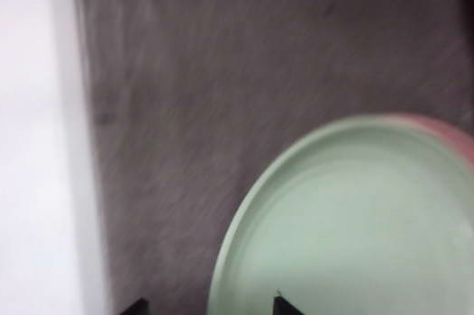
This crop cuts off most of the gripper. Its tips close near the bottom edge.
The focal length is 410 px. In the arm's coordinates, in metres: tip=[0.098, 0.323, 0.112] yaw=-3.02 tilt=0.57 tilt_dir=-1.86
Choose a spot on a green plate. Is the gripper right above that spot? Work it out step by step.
Green plate: pixel (363, 225)
Spot straight below the gripper: (164, 295)
Error right in the image ~ 0.118 m
Error up in the image ~ 0.042 m
Image right, in the arm's axes = (cos(yaw), sin(yaw)) = (cos(-3.02), sin(-3.02)) = (-0.993, -0.121)
Image up, in the arm's axes = (-sin(yaw), cos(yaw)) = (0.121, -0.993)
Move = error right * image right + error up * image up = 0.118 * (-0.993, -0.121) + 0.042 * (0.121, -0.993) = (-0.112, -0.056) m
Target = tip + move = (0.098, 0.323) + (-0.112, -0.056) = (-0.014, 0.267) m
Distance to move = sqrt((-0.112)**2 + (-0.056)**2) = 0.125 m
Lined up (within 0.02 m)? 0.125 >= 0.02, so no
